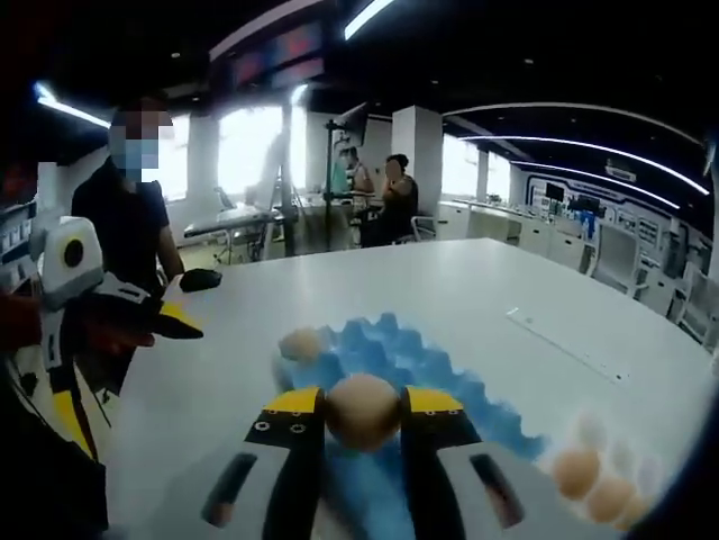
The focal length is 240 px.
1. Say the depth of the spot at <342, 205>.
About 2.030 m from the camera.
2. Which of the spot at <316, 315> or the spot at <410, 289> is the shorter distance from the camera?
The spot at <316, 315>.
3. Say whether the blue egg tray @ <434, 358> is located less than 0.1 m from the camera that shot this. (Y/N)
N
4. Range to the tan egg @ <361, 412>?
Roughly 0.097 m from the viewpoint.
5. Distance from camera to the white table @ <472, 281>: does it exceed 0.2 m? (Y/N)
Y
